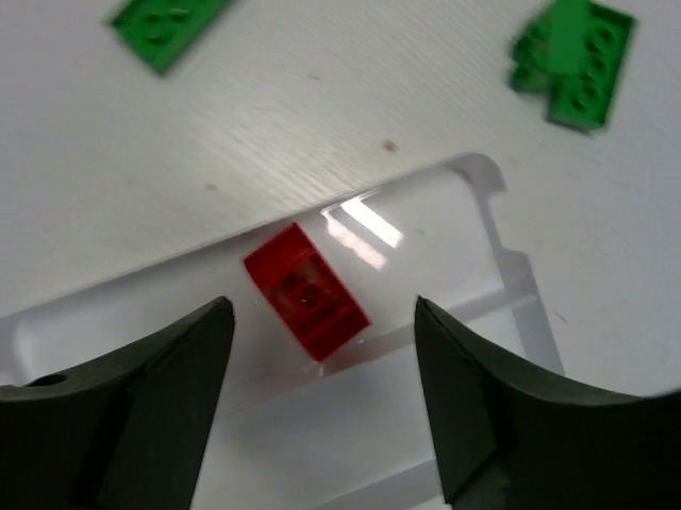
Keeping the green lego located at <160, 29> fixed, does the gripper need to slide rightward to come in line with it? Yes or no?
no
What displacement of the white tray located at <342, 435>, in camera-frame left/right, up/down and forward/back, would make it coincide with the green lego located at <160, 29>? Answer in millimetres.
left: 90; up: 213; back: 32
